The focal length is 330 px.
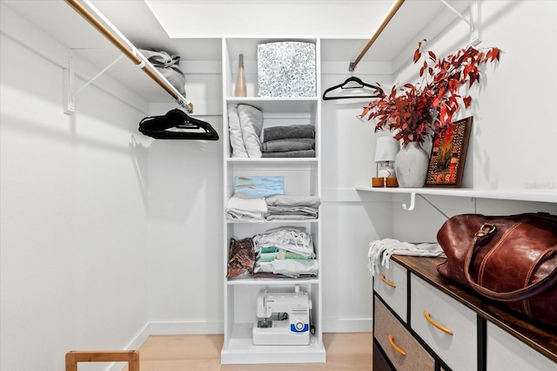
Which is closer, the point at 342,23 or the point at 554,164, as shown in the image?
the point at 554,164

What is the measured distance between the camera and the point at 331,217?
2.56 metres

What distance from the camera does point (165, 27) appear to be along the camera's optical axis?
2369 mm

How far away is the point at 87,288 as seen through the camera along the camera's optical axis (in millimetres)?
1698

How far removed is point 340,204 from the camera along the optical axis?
256 centimetres

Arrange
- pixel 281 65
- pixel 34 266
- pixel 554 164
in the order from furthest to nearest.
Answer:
1. pixel 281 65
2. pixel 34 266
3. pixel 554 164

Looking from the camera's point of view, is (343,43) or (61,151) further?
(343,43)

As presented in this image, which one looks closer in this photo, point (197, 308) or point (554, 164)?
point (554, 164)

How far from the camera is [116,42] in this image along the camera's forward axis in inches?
52.3

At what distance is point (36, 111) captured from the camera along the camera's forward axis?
1.36m

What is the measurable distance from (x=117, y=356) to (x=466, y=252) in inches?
52.1

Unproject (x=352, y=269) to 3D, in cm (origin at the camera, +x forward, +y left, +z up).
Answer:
(257, -59, -66)

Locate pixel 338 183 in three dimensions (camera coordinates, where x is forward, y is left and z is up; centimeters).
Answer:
(256, -48, 2)

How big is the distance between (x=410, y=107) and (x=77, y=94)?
67.6 inches

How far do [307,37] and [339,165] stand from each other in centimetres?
96

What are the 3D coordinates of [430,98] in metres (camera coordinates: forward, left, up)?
(1.67, -0.78, 0.44)

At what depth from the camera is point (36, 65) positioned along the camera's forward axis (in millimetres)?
1358

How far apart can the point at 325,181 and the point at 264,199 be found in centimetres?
58

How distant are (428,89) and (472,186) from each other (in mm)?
546

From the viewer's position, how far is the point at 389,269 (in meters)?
1.53

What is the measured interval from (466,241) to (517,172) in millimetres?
428

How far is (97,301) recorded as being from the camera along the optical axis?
178 cm

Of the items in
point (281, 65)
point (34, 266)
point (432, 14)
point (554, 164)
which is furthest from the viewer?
point (281, 65)
